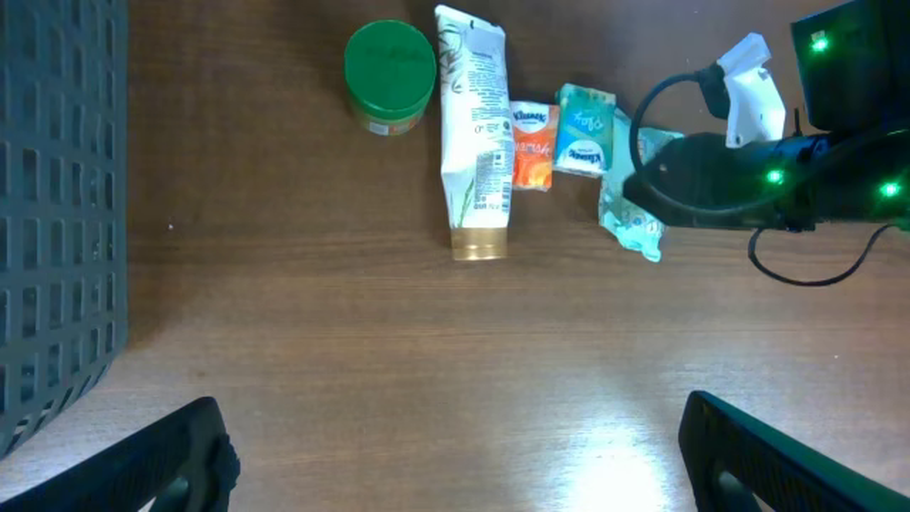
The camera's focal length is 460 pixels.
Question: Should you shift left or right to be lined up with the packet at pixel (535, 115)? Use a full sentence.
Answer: To center on the packet at pixel (535, 115), the arm must translate right.

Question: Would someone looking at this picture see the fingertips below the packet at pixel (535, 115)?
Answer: Yes.

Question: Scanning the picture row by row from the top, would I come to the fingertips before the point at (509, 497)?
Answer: Yes.

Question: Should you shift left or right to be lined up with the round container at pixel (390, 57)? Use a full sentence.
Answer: To center on the round container at pixel (390, 57), the arm must translate left.

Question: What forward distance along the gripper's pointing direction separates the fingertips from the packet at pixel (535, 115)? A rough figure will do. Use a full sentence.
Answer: The fingertips would draw even with the packet at pixel (535, 115) after a forward move of 35 cm.

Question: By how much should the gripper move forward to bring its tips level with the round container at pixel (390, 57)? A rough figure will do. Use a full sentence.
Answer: The remaining forward travel before the fingers are even with the round container at pixel (390, 57) is 29 cm.

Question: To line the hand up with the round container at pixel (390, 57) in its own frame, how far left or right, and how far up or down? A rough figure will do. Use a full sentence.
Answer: The sideways and vertical offset from the gripper's axis to the round container at pixel (390, 57) is 5 cm to the left and 6 cm up.

